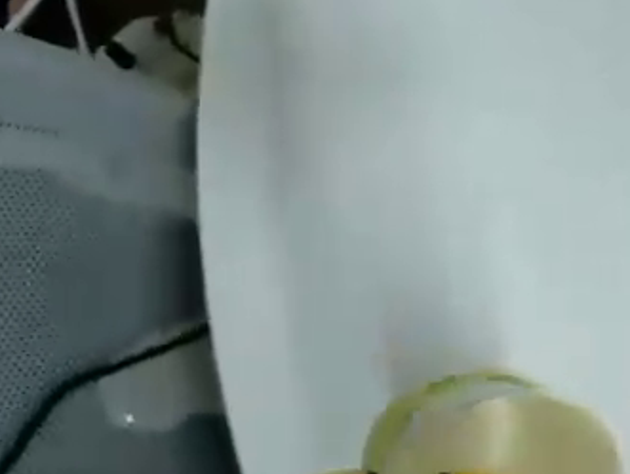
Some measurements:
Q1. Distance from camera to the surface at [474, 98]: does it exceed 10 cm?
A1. Yes

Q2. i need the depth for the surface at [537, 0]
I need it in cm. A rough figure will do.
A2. 22 cm

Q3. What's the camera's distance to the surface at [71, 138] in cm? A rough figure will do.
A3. 19 cm

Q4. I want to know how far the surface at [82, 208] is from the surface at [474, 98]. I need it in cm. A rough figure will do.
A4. 23 cm

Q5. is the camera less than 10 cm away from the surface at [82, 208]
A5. No

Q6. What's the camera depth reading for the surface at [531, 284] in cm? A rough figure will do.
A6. 18 cm

